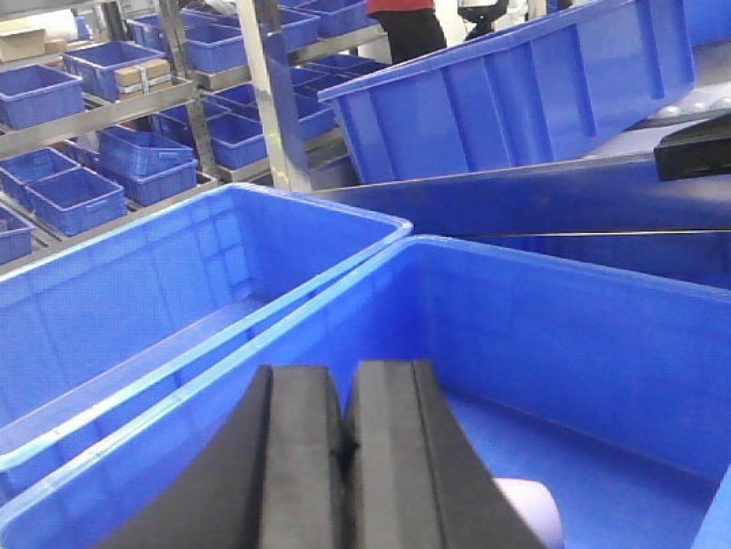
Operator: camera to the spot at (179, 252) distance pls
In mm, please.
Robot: About 822 mm from the camera.
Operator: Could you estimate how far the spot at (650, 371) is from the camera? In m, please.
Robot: Estimated at 0.506 m.
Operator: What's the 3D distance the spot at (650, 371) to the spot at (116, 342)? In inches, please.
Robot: roughly 22.4 in
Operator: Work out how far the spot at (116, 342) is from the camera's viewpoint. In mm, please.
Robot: 781 mm, roughly.
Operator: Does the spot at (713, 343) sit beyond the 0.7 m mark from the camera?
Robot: no
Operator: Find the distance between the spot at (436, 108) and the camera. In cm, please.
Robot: Maybe 81.0 cm.
